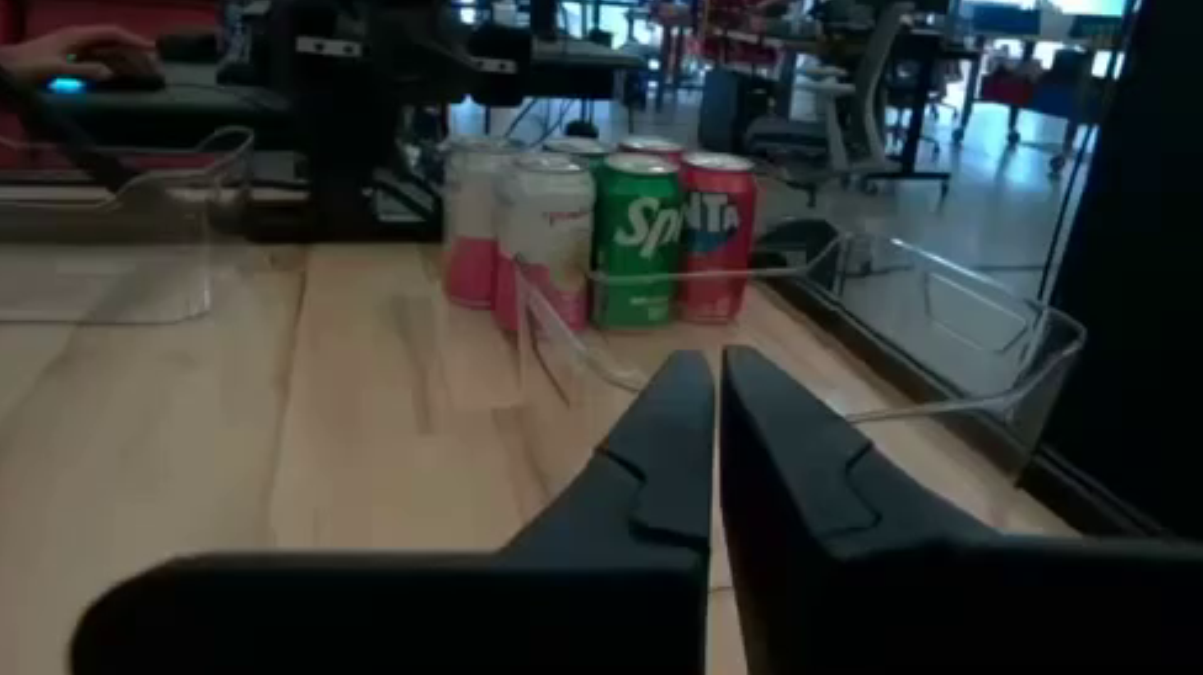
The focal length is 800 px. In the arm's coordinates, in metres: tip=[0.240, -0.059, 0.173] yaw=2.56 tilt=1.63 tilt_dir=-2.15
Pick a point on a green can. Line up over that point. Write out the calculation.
Green can: pixel (639, 218)
Spot straight below the gripper: below the picture
Offset right in the picture ≈ 0.013 m
Offset up in the picture ≈ 0.433 m
Picture right, in the arm's axes = (cos(yaw), sin(yaw)) = (cos(2.56), sin(2.56)) = (-0.836, 0.549)
Picture up, in the arm's axes = (-sin(yaw), cos(yaw)) = (-0.549, -0.836)
Move = offset right × picture right + offset up × picture up = 0.013 × (-0.836, 0.549) + 0.433 × (-0.549, -0.836) = (-0.249, -0.355) m
Goal = tip + move = (0.240, -0.059) + (-0.249, -0.355) = (-0.009, -0.414) m
Distance to move = √((-0.249)² + (-0.355)²) = 0.434 m
Lined up already (within 0.02 m)? 0.434 ≥ 0.02, so no
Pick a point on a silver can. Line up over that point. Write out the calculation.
Silver can: pixel (546, 190)
Spot straight below the gripper: below the picture
Offset right in the picture ≈ -0.051 m
Offset up in the picture ≈ 0.416 m
Picture right, in the arm's axes = (cos(yaw), sin(yaw)) = (cos(2.56), sin(2.56)) = (-0.836, 0.549)
Picture up, in the arm's axes = (-sin(yaw), cos(yaw)) = (-0.549, -0.836)
Move = offset right × picture right + offset up × picture up = -0.051 × (-0.836, 0.549) + 0.416 × (-0.549, -0.836) = (-0.186, -0.376) m
Goal = tip + move = (0.240, -0.059) + (-0.186, -0.376) = (0.054, -0.435) m
Distance to move = √((-0.186)² + (-0.376)²) = 0.419 m
Lined up already (within 0.02 m)? 0.419 ≥ 0.02, so no
